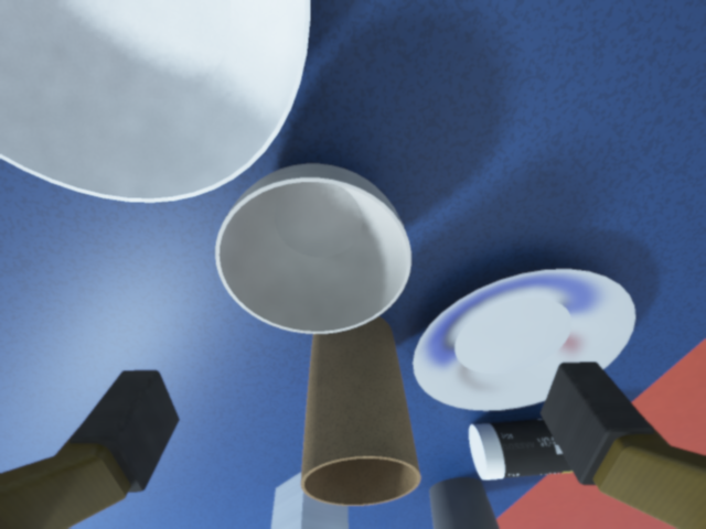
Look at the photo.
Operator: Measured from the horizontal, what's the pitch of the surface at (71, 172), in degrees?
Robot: approximately 78°
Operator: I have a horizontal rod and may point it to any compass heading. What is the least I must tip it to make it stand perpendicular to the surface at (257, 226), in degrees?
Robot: approximately 39°
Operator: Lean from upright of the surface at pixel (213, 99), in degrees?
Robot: approximately 63°
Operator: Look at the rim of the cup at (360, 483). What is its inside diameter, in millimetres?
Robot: approximately 55 mm
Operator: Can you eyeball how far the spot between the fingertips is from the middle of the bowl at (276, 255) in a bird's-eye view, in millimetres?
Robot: approximately 15 mm
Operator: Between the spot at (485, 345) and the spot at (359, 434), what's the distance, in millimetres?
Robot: approximately 129 mm
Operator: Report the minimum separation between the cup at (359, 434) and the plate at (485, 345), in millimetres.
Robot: approximately 12 mm
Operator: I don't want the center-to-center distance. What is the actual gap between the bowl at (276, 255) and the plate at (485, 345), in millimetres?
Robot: approximately 53 mm
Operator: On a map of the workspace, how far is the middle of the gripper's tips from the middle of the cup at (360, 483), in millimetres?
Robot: approximately 99 mm
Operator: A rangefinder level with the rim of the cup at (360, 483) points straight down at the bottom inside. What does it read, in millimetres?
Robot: approximately 87 mm
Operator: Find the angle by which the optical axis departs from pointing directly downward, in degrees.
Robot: approximately 37°
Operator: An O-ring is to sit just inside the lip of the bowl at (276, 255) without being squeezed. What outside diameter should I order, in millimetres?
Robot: approximately 80 mm
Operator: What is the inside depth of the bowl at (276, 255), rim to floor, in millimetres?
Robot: approximately 40 mm
